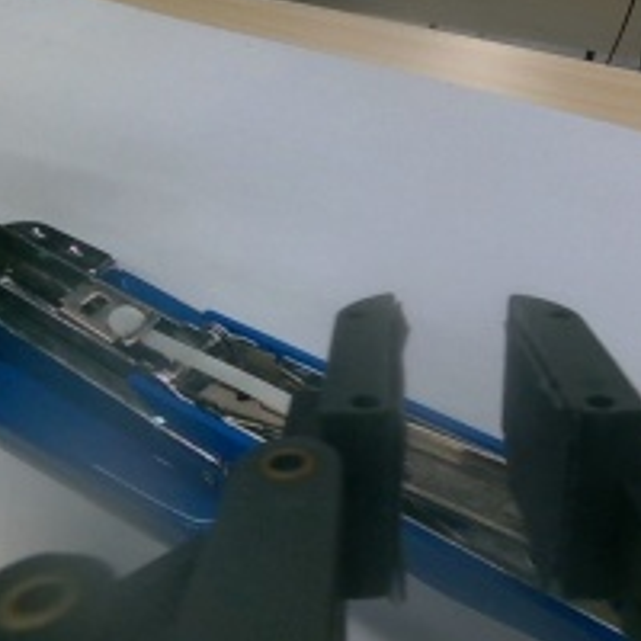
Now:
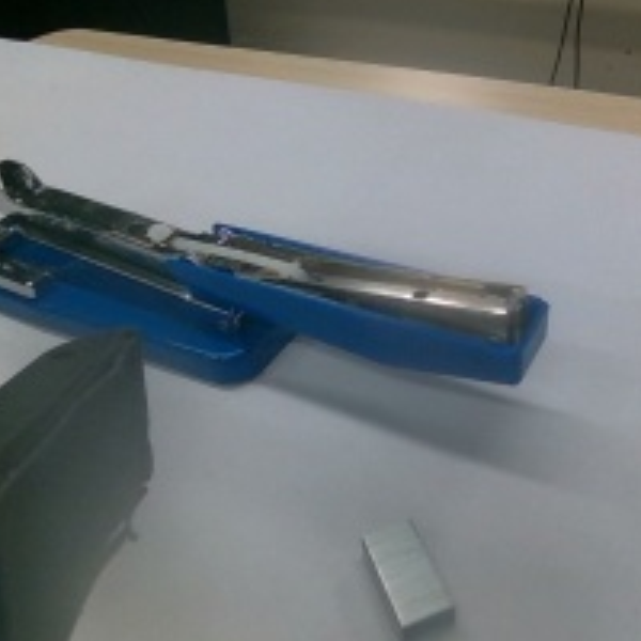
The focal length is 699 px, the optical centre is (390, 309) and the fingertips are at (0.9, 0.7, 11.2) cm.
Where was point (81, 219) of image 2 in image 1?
[23, 283]
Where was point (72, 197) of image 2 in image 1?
[15, 240]
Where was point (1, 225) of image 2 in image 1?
out of view
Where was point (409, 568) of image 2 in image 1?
out of view
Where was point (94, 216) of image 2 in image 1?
[42, 277]
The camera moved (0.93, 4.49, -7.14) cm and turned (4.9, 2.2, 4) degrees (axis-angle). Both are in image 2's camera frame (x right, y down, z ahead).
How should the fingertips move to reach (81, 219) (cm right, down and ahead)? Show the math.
In image 1: (23, 283)
Lens distortion: small
Without the rotation = (23, 283) rotated by (-4.9, -2.2, -4) degrees = (-12, 370)
Shift in y = 370 − 219 = 151 px
Pixels from centre = 370 − 309 = 61 px
Depth = (focal length × move down − pixels from centre × move ahead) ÷ shift = (699 × 4.49 − 61 × (-7.14)) ÷ 151 = (3138.51 − (-435.54)) ÷ 151 = 3574.05 ÷ 151 = 23.7 cm
Right of the camera = (x − centre x) × depth ÷ focal length = (81 − 390) × 23.7 ÷ 699 = -10.5 cm
Down from the camera = (y − centre y) × depth ÷ focal length = (219 − 309) × 23.7 ÷ 699 = -3.1 cm
Offset = (right, down, depth) − fingertips = (-10.5, -3.1, 23.7) − (0.9, 0.7, 11.2) = (-11.4, -3.8, 12.5) cm
Would the fingertips close on that exact spot? no
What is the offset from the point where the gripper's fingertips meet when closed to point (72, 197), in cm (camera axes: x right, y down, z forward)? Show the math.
In image 1: (15, 240)
Lens distortion: small
Without the rotation = (15, 240) rotated by (-4.9, -2.2, -4) degrees = (-21, 327)
Shift in y = 327 − 197 = 130 px
Pixels from centre = 327 − 309 = 18 px
Depth = (focal length × move down − pixels from centre × move ahead) ÷ shift = (699 × 4.49 − 18 × (-7.14)) ÷ 130 = (3138.51 − (-128.52)) ÷ 130 = 3267.03 ÷ 130 = 25.1 cm
Right of the camera = (x − centre x) × depth ÷ focal length = (72 − 390) × 25.1 ÷ 699 = -11.4 cm
Down from the camera = (y − centre y) × depth ÷ focal length = (197 − 309) × 25.1 ÷ 699 = -4.0 cm
Offset = (right, down, depth) − fingertips = (-11.4, -4.0, 25.1) − (0.9, 0.7, 11.2) = (-12.3, -4.7, 13.9) cm
Would the fingertips close on that exact spot? no
